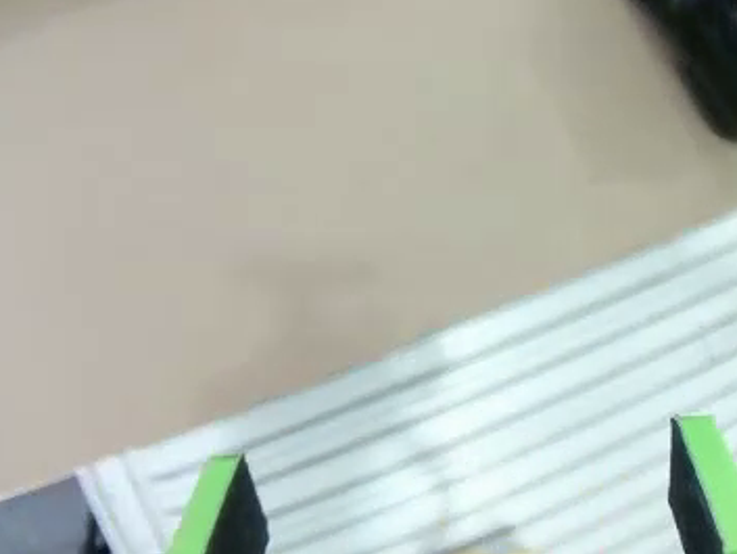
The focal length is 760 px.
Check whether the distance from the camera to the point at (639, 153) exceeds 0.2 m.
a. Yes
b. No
a.
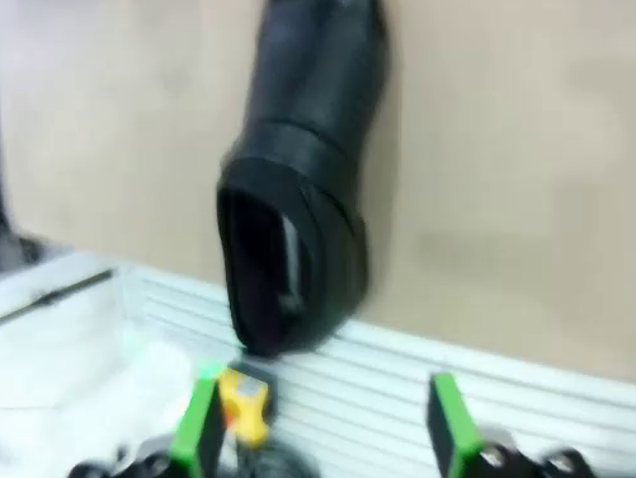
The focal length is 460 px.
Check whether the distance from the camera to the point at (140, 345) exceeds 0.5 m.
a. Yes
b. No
a.
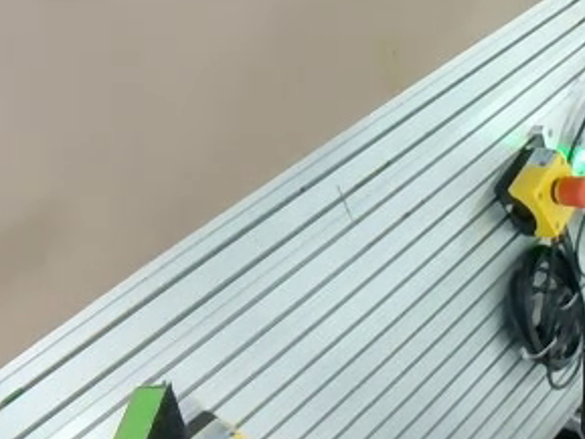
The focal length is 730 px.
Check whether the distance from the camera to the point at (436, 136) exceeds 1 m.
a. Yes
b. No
b.
